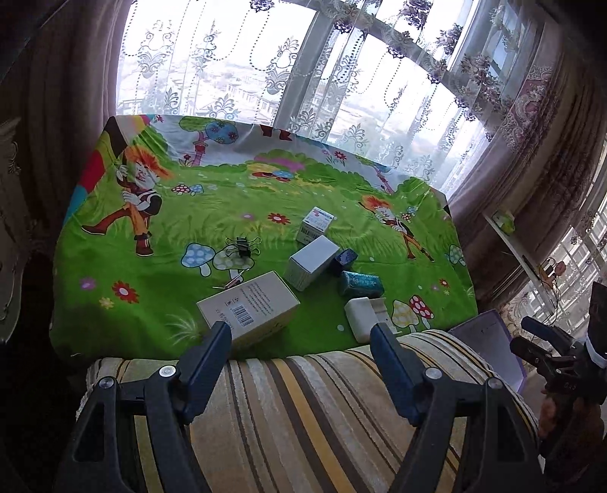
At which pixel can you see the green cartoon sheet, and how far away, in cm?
[228,197], 42.1 cm

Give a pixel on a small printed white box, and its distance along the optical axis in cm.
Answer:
(316, 224), 37.9 cm

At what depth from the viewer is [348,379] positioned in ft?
0.60

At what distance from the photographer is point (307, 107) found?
656 mm

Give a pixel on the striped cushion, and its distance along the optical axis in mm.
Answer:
(304, 398), 160 mm

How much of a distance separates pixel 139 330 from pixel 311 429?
0.20 m

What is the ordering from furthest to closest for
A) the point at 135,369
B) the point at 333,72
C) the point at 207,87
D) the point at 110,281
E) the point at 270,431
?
the point at 333,72 > the point at 207,87 > the point at 110,281 > the point at 135,369 > the point at 270,431

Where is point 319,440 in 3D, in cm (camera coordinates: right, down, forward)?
(1.4, 12.3, 12.7)

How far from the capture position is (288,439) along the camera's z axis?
126 mm

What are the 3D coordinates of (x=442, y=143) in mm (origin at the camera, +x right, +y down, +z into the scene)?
(648, -539, 811)

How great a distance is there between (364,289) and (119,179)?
441mm

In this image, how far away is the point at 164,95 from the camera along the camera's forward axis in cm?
47.4

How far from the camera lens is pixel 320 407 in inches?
6.06

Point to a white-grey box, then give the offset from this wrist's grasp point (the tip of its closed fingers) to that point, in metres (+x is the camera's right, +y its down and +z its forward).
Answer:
(312,262), offset (0.018, -0.035, 0.182)

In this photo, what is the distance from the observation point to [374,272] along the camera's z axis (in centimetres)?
40.8

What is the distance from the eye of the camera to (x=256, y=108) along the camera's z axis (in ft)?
2.10

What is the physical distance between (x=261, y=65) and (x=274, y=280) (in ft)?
2.18

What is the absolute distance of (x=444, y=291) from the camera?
0.45 metres

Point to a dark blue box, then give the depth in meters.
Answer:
[345,260], 0.363 meters

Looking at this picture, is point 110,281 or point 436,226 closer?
point 110,281

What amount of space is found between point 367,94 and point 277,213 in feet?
1.96

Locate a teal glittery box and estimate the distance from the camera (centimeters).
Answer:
(360, 284), 33.2 centimeters

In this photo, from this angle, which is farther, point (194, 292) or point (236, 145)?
point (236, 145)
